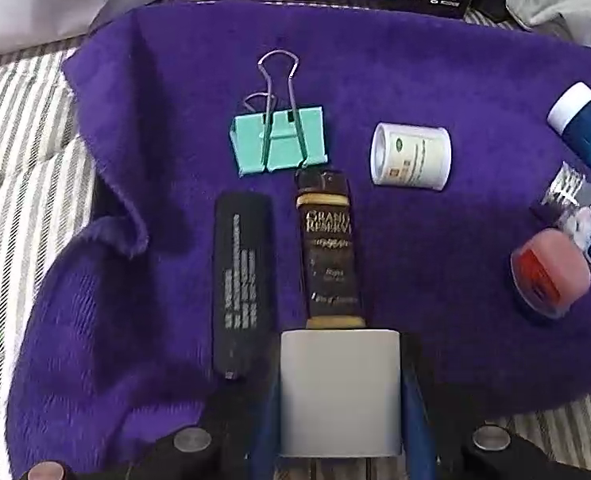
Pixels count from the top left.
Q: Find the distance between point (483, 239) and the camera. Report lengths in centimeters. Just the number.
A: 21.9
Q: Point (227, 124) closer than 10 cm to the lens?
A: No.
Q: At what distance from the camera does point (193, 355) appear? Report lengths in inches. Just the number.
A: 6.8
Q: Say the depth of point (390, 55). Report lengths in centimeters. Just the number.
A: 26.2
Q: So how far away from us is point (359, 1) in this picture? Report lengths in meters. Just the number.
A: 0.313
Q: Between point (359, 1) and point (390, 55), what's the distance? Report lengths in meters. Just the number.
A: 0.081
